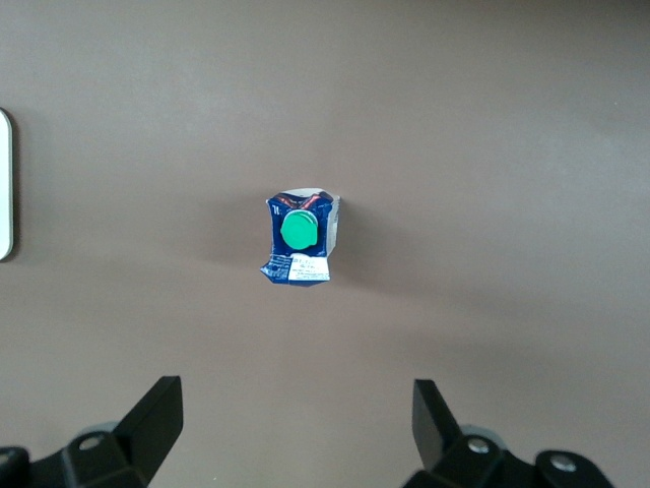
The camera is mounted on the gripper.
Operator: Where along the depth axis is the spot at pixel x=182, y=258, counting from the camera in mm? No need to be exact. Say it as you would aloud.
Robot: Five hundred fifty-five millimetres
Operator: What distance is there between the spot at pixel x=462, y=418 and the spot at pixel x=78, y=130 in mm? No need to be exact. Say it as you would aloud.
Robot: Six hundred seventy-nine millimetres
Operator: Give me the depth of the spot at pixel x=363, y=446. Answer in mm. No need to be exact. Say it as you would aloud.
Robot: Five hundred ninety-two millimetres
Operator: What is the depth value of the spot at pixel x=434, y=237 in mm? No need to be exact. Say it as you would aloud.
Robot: Five hundred thirty-four millimetres
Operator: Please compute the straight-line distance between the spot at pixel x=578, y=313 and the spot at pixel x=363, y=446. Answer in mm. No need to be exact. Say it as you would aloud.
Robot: Three hundred sixty-six millimetres
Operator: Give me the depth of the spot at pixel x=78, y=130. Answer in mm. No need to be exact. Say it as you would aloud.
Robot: Five hundred thirty millimetres
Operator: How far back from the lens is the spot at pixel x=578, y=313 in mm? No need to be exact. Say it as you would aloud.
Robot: Five hundred forty-three millimetres
